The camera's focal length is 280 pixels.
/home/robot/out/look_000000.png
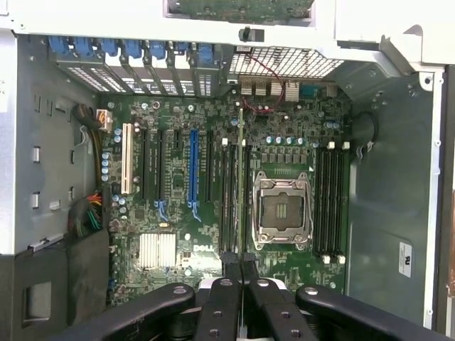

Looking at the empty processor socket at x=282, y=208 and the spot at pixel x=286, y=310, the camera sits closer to the spot at pixel x=286, y=310.
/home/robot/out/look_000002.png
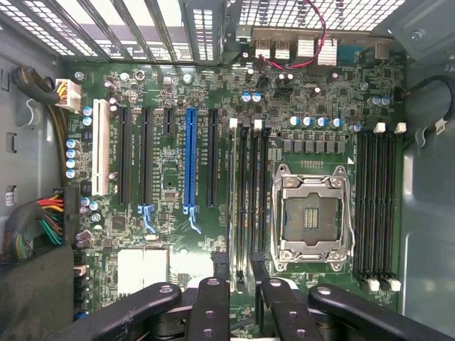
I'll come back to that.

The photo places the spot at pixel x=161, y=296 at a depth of 94 millimetres.
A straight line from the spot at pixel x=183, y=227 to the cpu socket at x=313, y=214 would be 125 millimetres long.
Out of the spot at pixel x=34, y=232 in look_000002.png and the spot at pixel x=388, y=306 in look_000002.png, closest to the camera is the spot at pixel x=34, y=232 in look_000002.png.
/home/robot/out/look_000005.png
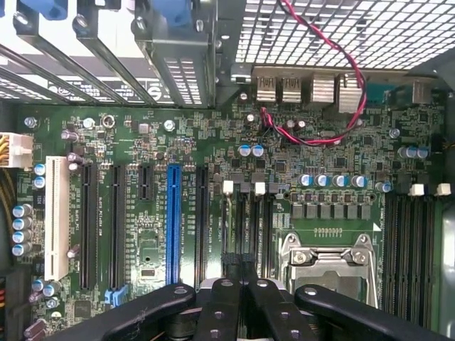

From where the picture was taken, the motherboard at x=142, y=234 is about 207 millimetres away.
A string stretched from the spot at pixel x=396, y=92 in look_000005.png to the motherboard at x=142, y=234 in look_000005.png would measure 215 millimetres.
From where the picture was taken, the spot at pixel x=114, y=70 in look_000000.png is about 266 millimetres away.
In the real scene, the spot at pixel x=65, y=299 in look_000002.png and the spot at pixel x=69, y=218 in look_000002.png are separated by 66 millimetres, point to point.
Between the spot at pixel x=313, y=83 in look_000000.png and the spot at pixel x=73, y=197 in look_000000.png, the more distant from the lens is the spot at pixel x=313, y=83 in look_000000.png.
